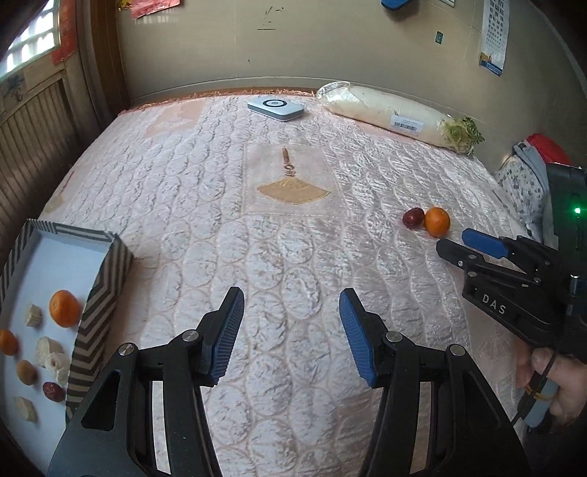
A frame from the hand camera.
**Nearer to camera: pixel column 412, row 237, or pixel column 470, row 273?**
pixel column 470, row 273

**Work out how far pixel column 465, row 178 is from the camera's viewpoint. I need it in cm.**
about 28.0 cm

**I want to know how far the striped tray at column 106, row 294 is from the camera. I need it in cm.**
about 13.2 cm

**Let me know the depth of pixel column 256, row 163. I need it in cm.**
about 26.1 cm

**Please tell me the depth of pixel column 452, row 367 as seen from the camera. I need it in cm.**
about 5.4 cm

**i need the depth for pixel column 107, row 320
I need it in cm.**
about 12.9 cm

